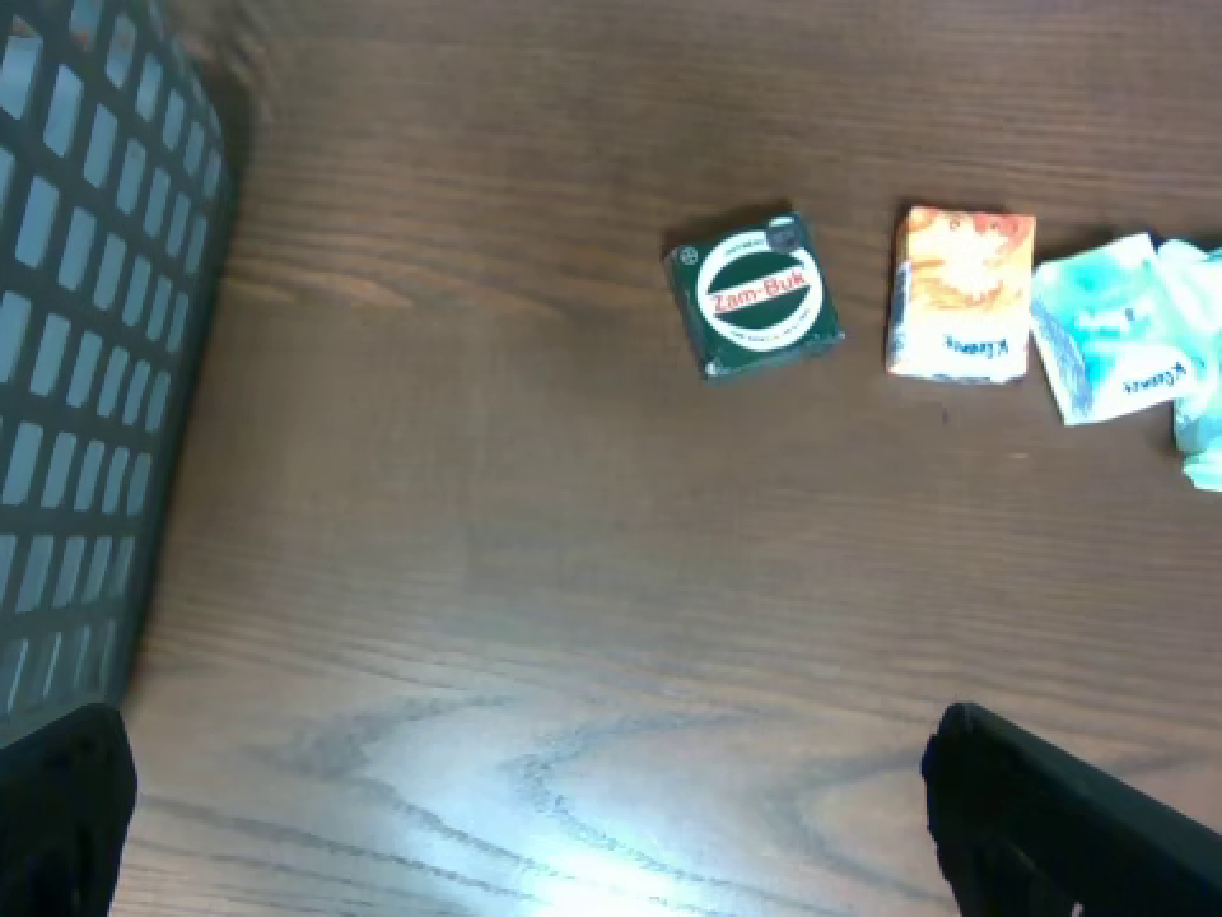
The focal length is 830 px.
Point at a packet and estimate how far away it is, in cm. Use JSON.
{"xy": [958, 332], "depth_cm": 36.2}
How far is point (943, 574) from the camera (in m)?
0.376
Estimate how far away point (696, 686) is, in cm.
37.7
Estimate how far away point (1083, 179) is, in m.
0.394
